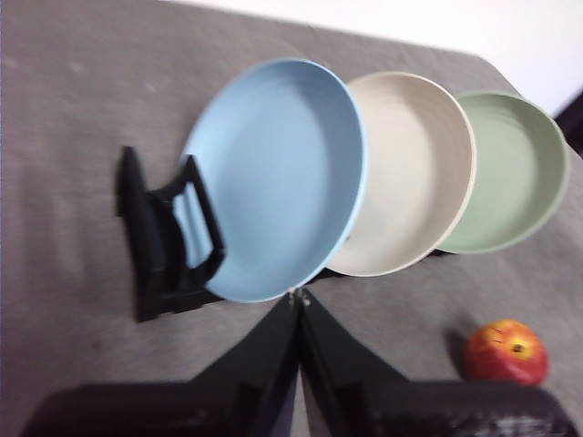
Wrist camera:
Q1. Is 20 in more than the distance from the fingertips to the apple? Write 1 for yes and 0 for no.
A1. 1

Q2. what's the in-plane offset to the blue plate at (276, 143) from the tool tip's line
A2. left: 0.8 in, up: 0.3 in

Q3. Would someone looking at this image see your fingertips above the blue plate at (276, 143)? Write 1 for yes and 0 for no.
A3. 0

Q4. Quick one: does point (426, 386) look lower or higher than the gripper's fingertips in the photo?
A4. lower

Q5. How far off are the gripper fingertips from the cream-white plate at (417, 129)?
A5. around 12.4 in

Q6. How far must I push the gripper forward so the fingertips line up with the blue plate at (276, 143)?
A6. around 9.9 in

